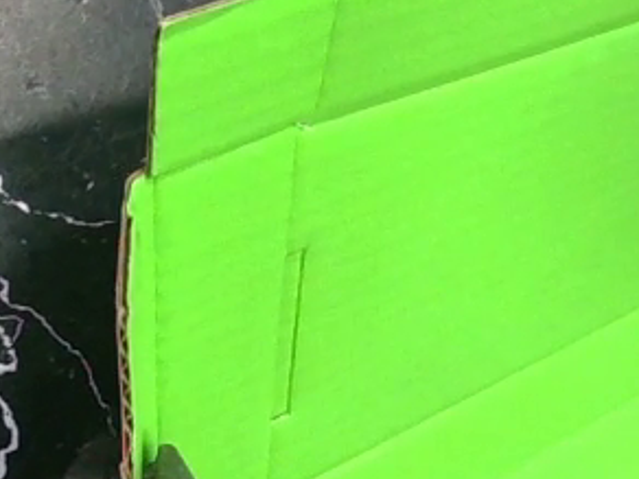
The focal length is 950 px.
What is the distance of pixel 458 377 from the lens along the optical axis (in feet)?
0.646

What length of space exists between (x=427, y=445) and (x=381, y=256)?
0.057 meters

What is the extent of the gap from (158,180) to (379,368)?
0.237ft

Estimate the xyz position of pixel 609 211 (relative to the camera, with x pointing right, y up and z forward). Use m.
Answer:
(0.057, 0.005, 0.205)

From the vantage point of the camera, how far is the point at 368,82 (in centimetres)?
13.9

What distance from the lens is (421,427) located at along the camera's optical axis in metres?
0.197

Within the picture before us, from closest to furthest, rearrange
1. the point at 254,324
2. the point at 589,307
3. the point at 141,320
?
the point at 141,320, the point at 254,324, the point at 589,307

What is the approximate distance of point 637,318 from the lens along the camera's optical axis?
0.238 m

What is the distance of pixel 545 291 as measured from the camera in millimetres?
204

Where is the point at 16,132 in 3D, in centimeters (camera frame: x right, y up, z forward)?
(-4.9, 1.7, 15.0)

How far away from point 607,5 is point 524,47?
0.019 m

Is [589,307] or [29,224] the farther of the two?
[589,307]

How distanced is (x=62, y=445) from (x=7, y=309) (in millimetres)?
25

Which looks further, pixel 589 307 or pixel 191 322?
pixel 589 307

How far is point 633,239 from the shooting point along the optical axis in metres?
0.219

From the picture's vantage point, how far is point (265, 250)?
140 millimetres

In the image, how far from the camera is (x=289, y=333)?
0.507ft

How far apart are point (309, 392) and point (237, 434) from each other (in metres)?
0.016

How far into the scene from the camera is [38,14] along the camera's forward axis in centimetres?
15.2

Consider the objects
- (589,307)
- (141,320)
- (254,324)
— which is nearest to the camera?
(141,320)

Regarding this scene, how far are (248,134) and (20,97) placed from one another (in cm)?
4.6

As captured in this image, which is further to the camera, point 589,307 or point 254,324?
point 589,307

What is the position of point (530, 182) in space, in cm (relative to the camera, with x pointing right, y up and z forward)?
(3.6, 0.9, 18.0)
